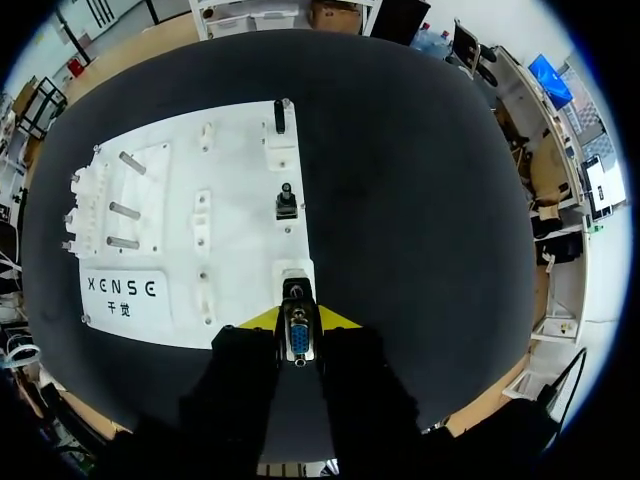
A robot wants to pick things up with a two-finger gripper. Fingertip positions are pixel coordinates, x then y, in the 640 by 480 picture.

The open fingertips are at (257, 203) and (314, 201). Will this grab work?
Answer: Yes

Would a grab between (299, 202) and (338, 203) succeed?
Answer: No

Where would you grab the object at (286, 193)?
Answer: [[264, 209], [309, 208]]

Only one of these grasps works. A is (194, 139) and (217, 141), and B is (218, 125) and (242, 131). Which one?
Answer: A

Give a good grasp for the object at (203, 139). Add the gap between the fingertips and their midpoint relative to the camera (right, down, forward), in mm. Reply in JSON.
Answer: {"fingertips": [[194, 135], [222, 136]], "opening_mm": 35, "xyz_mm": [-105, -102, 185]}

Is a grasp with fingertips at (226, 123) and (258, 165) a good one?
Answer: No

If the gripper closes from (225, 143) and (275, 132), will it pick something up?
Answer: No

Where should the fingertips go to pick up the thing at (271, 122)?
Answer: [[255, 132], [305, 129]]

